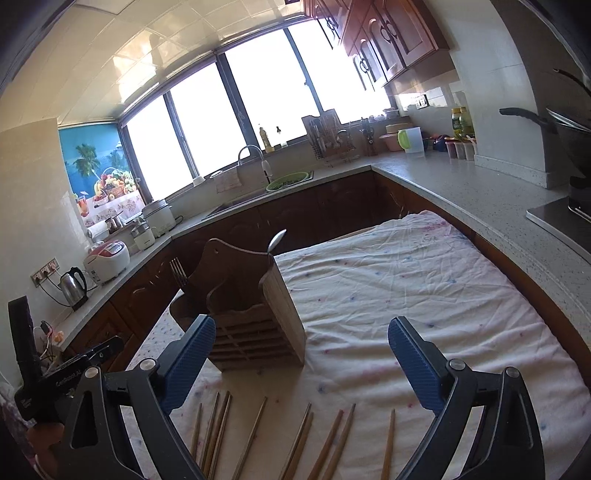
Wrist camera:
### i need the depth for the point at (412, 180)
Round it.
66cm

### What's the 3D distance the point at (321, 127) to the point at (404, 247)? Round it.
129cm

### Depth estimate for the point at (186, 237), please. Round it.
145cm

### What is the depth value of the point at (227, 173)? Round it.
176cm

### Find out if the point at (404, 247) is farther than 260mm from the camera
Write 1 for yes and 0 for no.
1

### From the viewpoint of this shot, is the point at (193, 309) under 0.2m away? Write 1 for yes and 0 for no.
0

